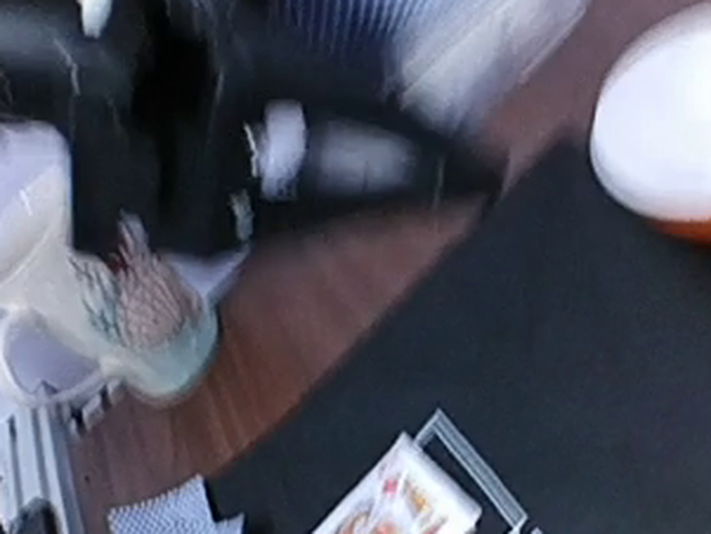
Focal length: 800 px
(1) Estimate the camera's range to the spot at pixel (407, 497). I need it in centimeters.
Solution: 34.7 cm
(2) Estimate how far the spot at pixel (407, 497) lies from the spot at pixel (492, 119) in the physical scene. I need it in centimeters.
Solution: 24.1 cm
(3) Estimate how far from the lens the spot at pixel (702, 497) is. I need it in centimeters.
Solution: 26.8 cm
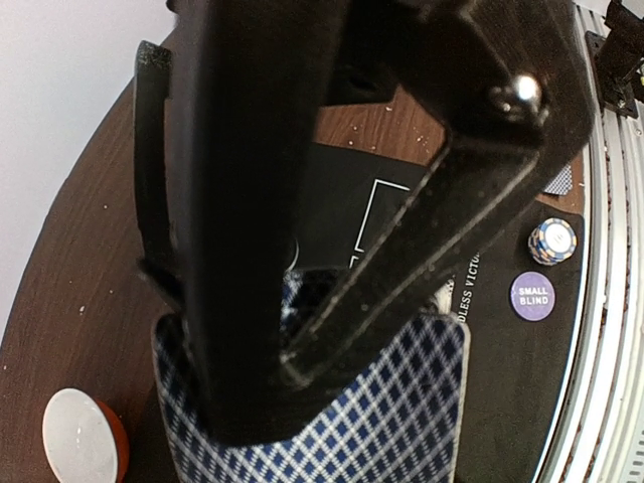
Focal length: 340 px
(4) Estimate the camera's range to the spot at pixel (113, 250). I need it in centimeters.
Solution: 35.6 cm
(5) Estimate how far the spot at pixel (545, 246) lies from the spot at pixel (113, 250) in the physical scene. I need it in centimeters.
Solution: 47.0 cm
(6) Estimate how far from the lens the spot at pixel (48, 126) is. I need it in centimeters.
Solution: 36.2 cm
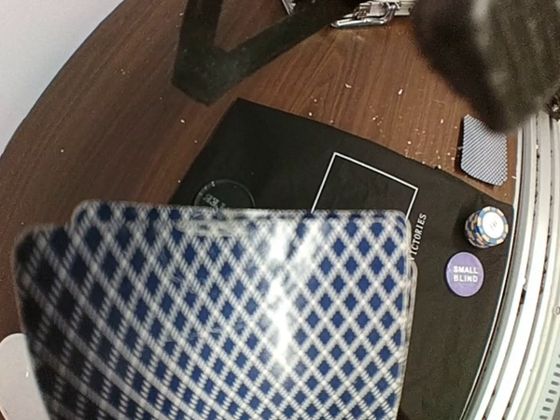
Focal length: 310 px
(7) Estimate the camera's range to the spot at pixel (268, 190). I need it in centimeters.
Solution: 31.5 cm
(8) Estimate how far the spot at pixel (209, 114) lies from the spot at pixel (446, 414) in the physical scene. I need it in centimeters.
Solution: 42.4 cm
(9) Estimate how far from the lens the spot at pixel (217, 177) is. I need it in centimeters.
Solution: 31.8 cm
